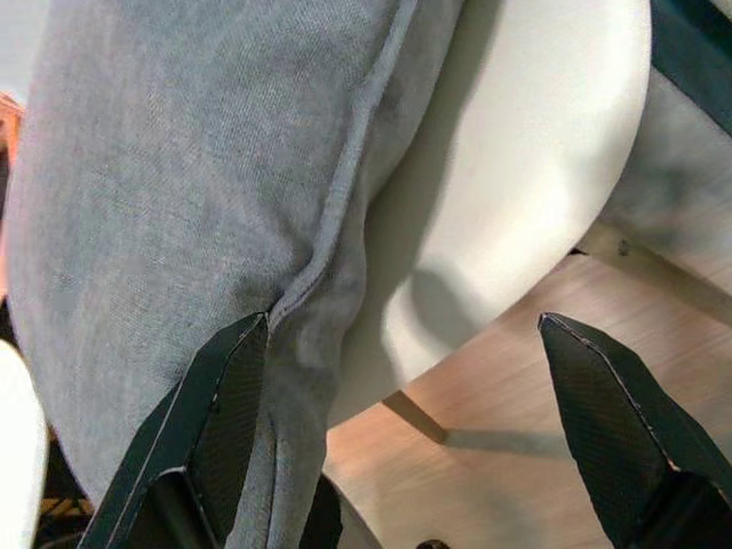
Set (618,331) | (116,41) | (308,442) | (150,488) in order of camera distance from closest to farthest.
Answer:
(150,488)
(308,442)
(116,41)
(618,331)

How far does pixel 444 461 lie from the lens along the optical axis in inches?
27.12

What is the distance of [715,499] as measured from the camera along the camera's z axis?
0.067 meters

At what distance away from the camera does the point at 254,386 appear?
10.2cm

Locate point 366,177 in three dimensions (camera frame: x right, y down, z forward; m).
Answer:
(0.000, -0.034, 0.171)

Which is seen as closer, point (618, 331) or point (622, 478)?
point (622, 478)

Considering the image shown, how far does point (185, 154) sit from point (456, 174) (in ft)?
0.390

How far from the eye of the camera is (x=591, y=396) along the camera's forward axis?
0.292 ft

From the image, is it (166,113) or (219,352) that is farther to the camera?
(166,113)

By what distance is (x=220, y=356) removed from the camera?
0.294ft

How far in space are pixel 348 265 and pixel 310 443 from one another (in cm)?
5.4

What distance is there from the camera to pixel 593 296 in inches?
24.51

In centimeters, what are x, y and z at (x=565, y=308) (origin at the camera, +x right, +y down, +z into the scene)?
(27.3, 5.4, 63.6)

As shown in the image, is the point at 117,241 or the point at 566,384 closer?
the point at 566,384

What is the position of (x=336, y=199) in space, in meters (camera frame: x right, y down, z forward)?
(-0.011, -0.024, 0.162)

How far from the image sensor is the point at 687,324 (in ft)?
1.811

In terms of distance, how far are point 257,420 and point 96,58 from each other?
170mm

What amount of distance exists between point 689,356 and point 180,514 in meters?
0.629

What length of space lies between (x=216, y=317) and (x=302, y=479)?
0.169 ft

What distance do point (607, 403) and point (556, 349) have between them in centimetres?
2.2

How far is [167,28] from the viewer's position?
0.547 ft

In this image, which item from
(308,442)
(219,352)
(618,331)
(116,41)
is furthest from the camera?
(618,331)

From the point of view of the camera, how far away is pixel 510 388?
65.7 cm
